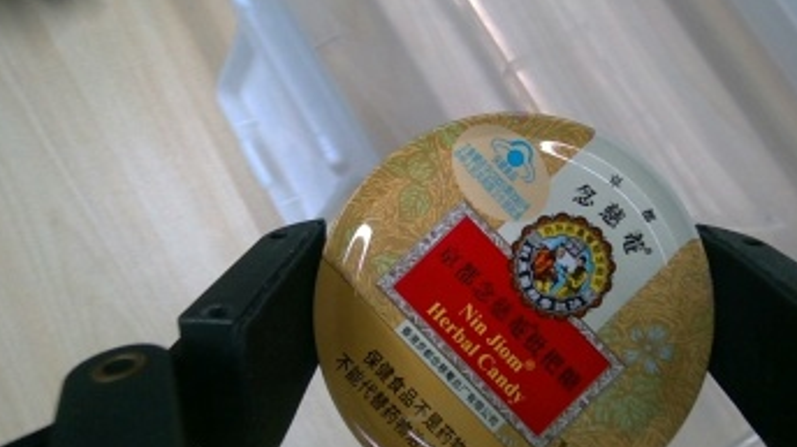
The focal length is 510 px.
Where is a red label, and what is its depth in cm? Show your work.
Position in the image: (529, 355)
Edges: (429, 253), (573, 400)
Span in pixels = sqrt((573 - 429)**2 + (400 - 253)**2) = 206 px
True span ~ 3.1 cm
Distance from the camera = focal length * true span / span in pixels = 510 * 3.1 / 206 = 7.7 cm
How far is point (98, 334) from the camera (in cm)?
22.5
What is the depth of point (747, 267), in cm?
7.6
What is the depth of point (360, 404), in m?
0.075
